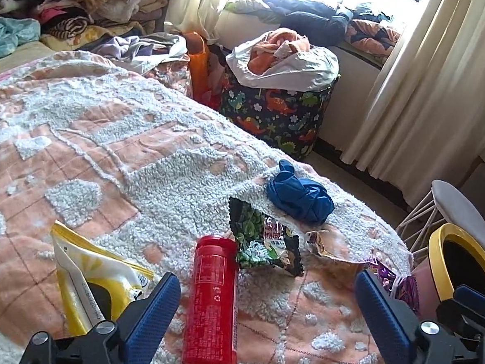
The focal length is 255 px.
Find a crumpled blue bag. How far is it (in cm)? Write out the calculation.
Position in the image: (298, 197)
Opposite edges: (272, 178), (328, 216)
Span in the image = sqrt((328 - 272)^2 + (216 - 178)^2) = 68 px
Actual span ≈ 7.1 cm
Distance = focal length * actual span / span in the image = 255 * 7.1 / 68 = 26.6 cm
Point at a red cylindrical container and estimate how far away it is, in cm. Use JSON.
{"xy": [211, 308], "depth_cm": 13.6}
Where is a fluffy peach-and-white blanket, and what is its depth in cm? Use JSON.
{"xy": [59, 147], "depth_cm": 20.0}
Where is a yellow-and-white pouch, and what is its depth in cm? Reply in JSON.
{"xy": [96, 279], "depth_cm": 11.7}
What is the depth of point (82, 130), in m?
0.234
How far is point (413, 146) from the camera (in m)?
1.130
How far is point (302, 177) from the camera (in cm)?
31.7
